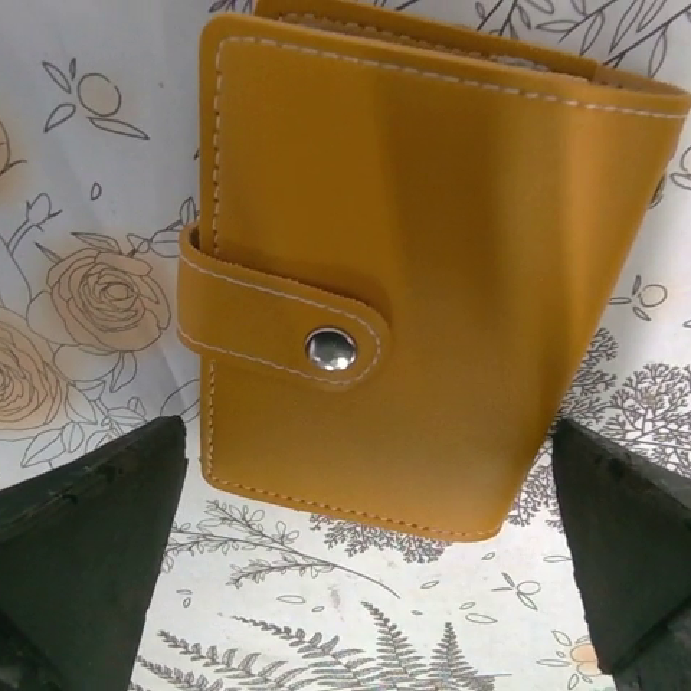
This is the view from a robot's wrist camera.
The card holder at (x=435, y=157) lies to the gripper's right.
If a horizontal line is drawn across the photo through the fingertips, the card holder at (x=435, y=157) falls above it.
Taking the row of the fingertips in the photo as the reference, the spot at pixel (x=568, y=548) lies below it.
